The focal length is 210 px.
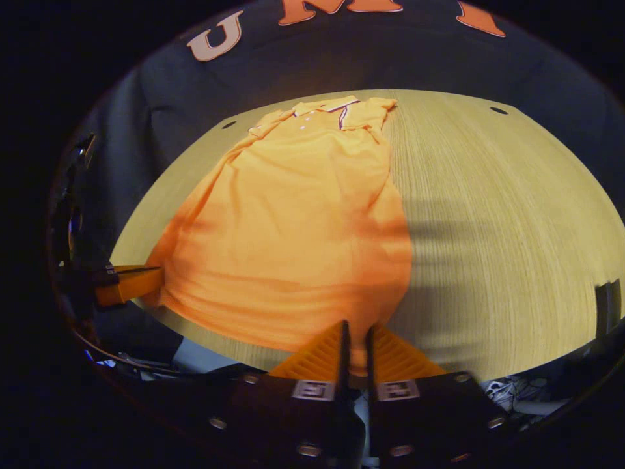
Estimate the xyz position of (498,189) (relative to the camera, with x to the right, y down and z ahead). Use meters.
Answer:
(0.209, -0.063, 0.163)

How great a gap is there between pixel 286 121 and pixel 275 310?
42.2 cm

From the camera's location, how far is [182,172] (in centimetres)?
44.1

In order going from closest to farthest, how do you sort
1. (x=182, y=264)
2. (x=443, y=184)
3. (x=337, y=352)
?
(x=337, y=352), (x=443, y=184), (x=182, y=264)

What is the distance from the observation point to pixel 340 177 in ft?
0.767

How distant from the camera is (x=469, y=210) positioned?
162 mm

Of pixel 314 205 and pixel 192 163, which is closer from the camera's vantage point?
pixel 314 205

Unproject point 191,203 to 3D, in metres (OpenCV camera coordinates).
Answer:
(-0.192, -0.054, 0.284)

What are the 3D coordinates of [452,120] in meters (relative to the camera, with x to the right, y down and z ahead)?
(0.250, -0.257, 0.274)

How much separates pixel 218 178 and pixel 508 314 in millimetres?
415

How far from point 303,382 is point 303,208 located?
18.4 cm

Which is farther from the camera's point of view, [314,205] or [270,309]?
[314,205]

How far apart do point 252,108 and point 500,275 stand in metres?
0.886

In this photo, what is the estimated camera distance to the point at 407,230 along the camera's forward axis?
172 millimetres

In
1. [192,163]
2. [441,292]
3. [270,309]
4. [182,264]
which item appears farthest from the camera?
[192,163]

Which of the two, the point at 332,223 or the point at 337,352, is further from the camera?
the point at 332,223

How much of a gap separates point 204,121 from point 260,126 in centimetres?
52.0

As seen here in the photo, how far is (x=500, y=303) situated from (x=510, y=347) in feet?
0.150

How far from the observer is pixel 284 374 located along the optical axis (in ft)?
0.266

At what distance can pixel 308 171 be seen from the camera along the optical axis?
0.843 ft

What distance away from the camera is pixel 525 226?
0.128 m

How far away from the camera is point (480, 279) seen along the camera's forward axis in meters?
0.124

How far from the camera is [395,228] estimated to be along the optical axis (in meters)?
0.177
